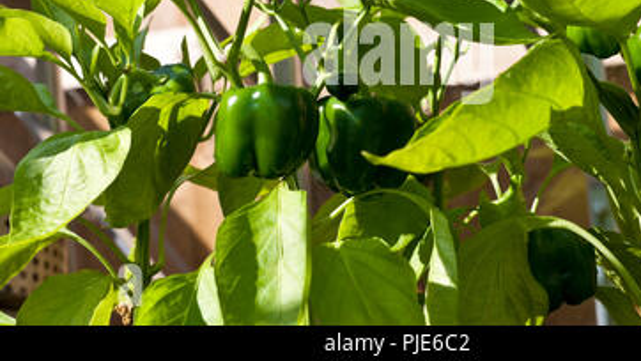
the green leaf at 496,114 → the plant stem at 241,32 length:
24.9 cm
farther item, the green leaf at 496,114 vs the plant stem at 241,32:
The plant stem
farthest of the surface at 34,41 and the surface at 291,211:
The surface at 34,41
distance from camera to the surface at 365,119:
98.9 cm
